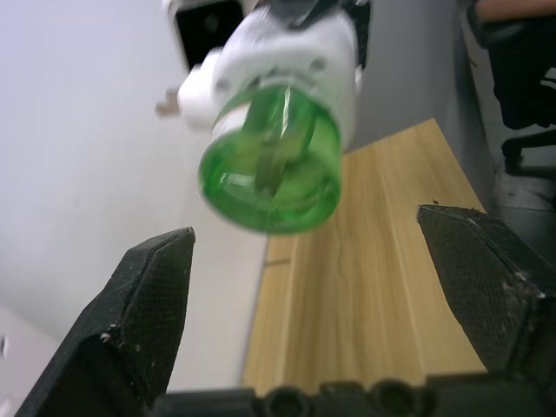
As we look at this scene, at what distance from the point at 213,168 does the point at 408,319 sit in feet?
0.884

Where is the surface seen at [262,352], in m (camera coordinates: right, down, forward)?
(-0.017, 0.157, 0.375)

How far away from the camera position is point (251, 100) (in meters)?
0.112

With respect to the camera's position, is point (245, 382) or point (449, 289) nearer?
point (449, 289)

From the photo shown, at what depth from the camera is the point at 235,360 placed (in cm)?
41.5

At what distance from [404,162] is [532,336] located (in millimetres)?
447

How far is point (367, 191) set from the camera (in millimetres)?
474

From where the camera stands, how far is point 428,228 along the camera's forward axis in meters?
0.100

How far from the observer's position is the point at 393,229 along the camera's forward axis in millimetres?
396

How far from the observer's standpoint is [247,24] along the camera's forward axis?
0.127 m

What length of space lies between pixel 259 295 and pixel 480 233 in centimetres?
38.2

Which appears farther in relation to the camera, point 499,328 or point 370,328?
point 370,328

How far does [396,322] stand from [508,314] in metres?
0.270

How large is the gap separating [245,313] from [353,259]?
16.3 centimetres

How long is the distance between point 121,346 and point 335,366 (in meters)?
0.294

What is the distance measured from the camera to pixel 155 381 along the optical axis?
0.069 m

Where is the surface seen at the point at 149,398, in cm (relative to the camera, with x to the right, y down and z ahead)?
(-2.5, 3.7, 6.6)

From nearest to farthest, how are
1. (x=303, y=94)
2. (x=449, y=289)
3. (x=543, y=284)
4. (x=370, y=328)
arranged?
(x=543, y=284), (x=449, y=289), (x=303, y=94), (x=370, y=328)

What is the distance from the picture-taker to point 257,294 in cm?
43.9

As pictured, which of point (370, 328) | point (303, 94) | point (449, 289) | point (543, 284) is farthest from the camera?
point (370, 328)

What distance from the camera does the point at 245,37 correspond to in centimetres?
12.2

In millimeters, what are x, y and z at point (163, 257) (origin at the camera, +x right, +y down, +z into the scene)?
(-27, 12, 81)

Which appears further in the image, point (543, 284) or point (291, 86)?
point (291, 86)
